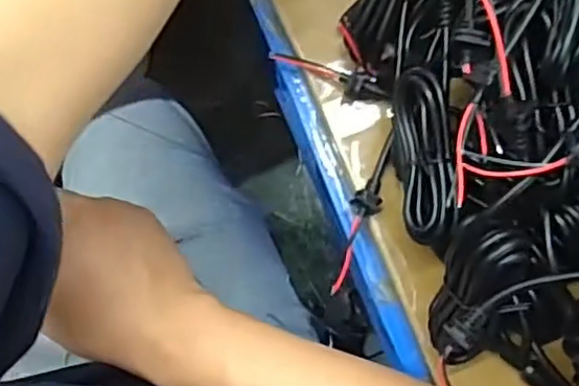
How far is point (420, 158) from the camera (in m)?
0.325
